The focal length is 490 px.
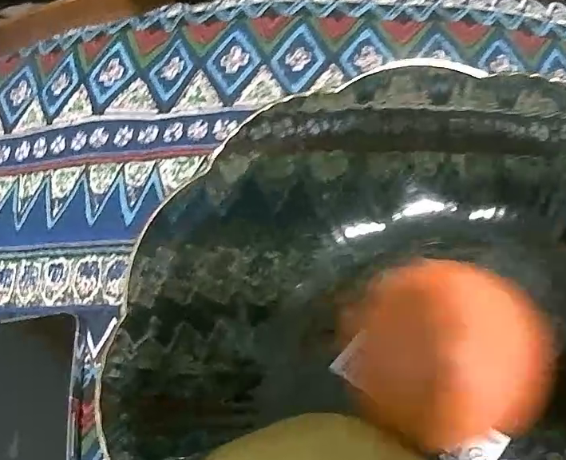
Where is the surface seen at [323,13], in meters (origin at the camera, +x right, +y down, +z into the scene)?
(0.018, -0.125, 0.261)

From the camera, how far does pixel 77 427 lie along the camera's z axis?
0.187m

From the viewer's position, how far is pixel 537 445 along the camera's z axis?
15.3 cm

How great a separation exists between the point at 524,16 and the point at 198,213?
218mm

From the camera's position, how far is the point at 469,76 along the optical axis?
188 millimetres

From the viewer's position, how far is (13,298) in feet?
0.740

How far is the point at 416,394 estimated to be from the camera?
0.435 ft

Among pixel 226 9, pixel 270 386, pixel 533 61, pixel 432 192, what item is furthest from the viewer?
pixel 226 9

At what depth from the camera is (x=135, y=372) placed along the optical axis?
0.165 meters

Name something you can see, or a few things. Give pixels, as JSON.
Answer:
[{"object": "small white sticker", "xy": [477, 457]}, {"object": "glass bowl", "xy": [230, 200]}]

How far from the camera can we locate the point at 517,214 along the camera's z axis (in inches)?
7.83

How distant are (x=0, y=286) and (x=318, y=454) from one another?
0.655 ft

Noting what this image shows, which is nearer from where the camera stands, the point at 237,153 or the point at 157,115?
the point at 237,153

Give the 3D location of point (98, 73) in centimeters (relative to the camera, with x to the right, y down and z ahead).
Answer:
(-11.0, -9.7, 26.7)

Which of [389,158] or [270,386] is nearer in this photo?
[270,386]

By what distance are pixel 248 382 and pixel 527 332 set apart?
10.8 cm

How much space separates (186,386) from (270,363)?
0.036 metres

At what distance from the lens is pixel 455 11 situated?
0.253 meters
